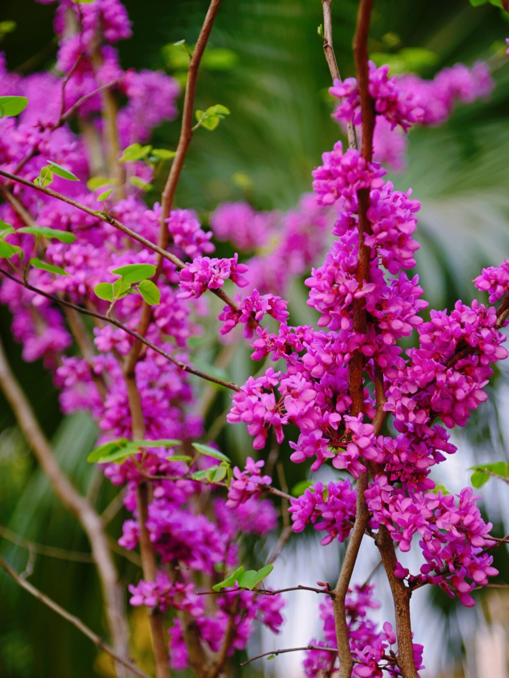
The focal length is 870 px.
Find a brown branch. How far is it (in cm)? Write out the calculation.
Location: (288, 650)
Edges: (240, 664), (335, 647)
Span in the image = sqrt((335 - 240)**2 + (664 - 647)**2) = 97 px
True span ~ 4.7 cm
Distance from the camera = focal length * true span / span in the image = 870 * 4.7 / 97 = 42.2 cm
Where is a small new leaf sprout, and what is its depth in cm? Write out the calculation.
Location: (49, 233)
Edges: (18, 228), (75, 239)
Span in the image = sqrt((75 - 18)**2 + (239 - 228)**2) = 58 px
True span ~ 3.1 cm
Distance from the camera = focal length * true span / span in the image = 870 * 3.1 / 58 = 46.5 cm
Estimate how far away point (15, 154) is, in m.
0.604
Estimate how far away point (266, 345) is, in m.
0.421
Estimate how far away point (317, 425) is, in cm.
39.6
